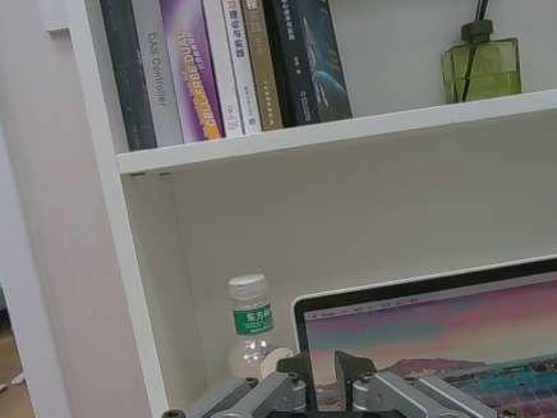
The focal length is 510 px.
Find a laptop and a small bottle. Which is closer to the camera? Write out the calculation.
Laptop: at (544, 338), depth ≈ 41.1 cm
Small bottle: at (482, 67), depth ≈ 66.5 cm
Depths: 41.1 < 66.5
Answer: laptop
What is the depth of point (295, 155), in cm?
70.5
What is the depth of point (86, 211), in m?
0.71
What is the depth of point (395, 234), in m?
0.73
